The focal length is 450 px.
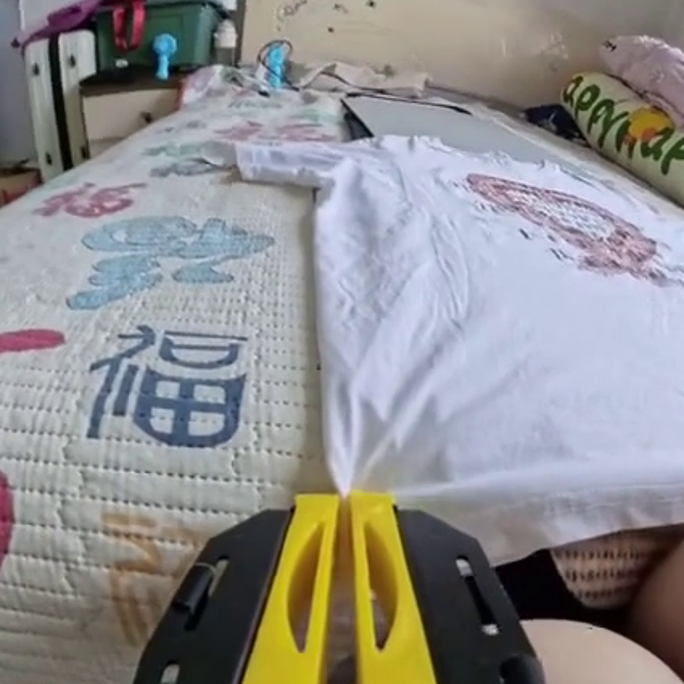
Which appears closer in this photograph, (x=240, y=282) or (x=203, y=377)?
(x=203, y=377)

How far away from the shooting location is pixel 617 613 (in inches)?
10.34

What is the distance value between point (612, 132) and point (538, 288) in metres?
2.50

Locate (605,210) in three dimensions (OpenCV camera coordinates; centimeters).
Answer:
(57.1, -32.8, 92.1)

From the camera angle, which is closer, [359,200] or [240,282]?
[240,282]

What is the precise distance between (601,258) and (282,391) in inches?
22.47

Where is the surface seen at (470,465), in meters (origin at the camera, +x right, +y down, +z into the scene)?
(0.087, 0.079, 0.286)

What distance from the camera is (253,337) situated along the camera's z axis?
1.267 feet

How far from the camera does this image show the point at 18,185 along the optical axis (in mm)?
2813

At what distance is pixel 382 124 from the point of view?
1.36 metres

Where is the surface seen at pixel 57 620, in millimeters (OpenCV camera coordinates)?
(-189, 165, 217)

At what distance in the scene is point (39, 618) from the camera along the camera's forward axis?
21.4 centimetres

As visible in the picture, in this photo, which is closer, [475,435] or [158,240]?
[475,435]

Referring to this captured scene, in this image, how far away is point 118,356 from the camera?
0.34m

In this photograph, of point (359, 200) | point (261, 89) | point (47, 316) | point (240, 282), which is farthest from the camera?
point (261, 89)

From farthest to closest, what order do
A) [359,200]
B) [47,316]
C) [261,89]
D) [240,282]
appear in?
[261,89] → [359,200] → [240,282] → [47,316]

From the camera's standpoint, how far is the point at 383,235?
57.8 centimetres

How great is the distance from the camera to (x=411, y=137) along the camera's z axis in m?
1.12

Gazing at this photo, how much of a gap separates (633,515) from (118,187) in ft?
2.86

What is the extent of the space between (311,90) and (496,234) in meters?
2.21

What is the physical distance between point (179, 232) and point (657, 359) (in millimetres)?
592

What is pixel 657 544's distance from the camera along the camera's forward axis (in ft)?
0.91

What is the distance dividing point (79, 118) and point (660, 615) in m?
3.39
